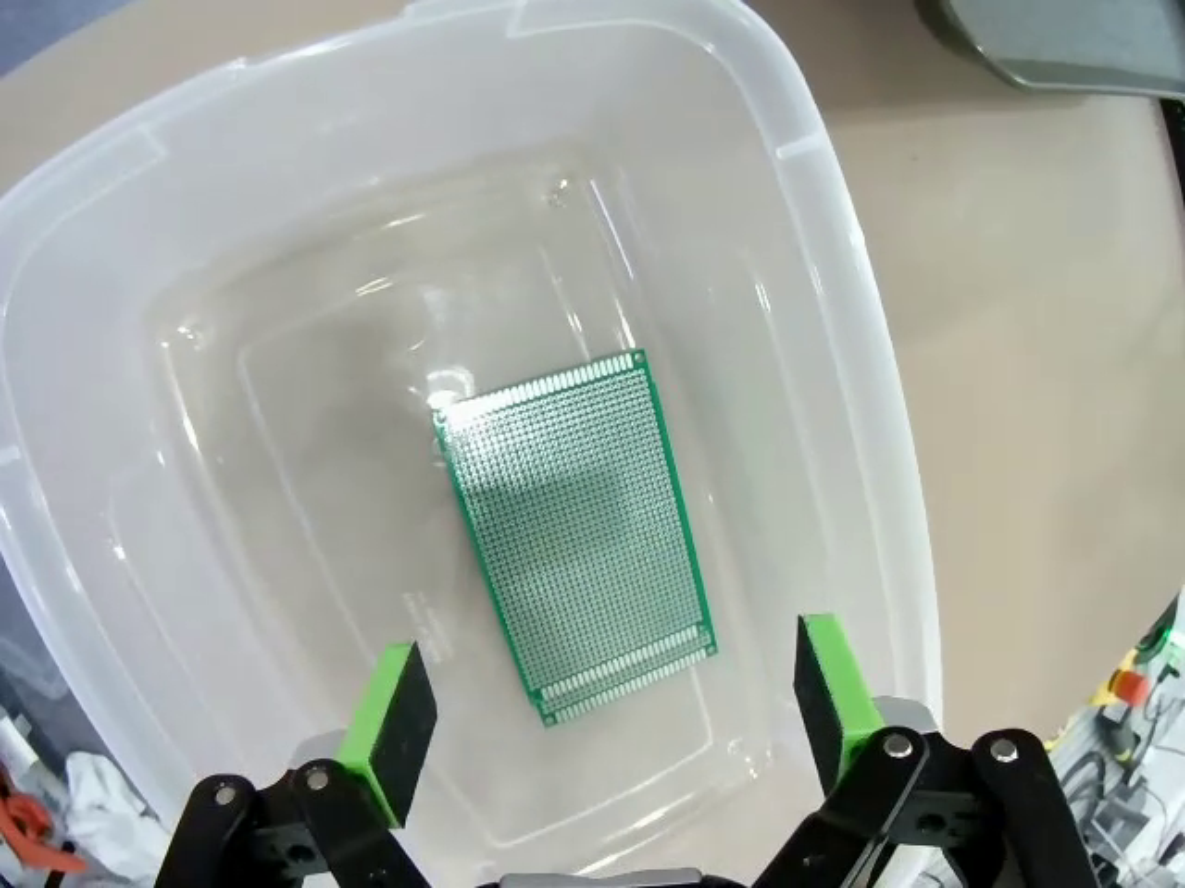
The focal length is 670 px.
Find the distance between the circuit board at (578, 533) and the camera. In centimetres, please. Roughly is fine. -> 25 centimetres.
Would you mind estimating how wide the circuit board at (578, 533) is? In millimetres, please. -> 83 millimetres.
